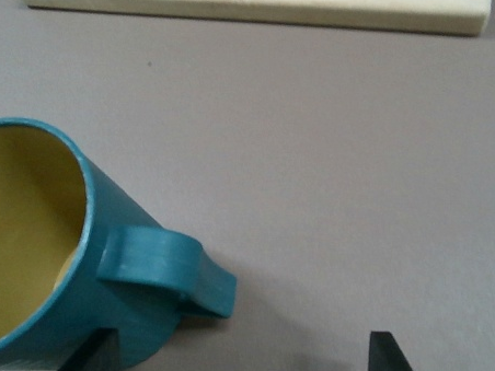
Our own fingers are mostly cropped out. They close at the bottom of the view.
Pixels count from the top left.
Query: Report the horizontal and vertical correction that brings the gripper in line with the cup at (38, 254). Give it in centimetres. Number only. Count right and down as positive.
Result: (-9.7, -3.2)
Query: gripper pushed 6 cm where it points... still short of the cup? (yes/no)
Result: No
